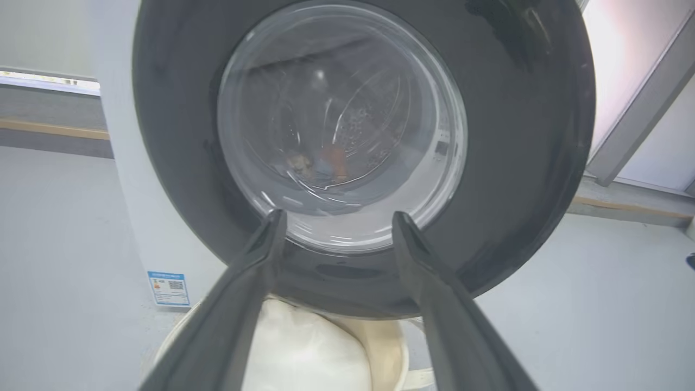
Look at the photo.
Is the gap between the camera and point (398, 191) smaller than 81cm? Yes
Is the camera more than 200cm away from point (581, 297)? No
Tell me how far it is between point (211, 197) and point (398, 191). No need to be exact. 29cm
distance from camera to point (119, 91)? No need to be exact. 32cm
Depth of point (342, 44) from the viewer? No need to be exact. 35cm
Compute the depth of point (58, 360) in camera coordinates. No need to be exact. 47cm
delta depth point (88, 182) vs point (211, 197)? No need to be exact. 50cm
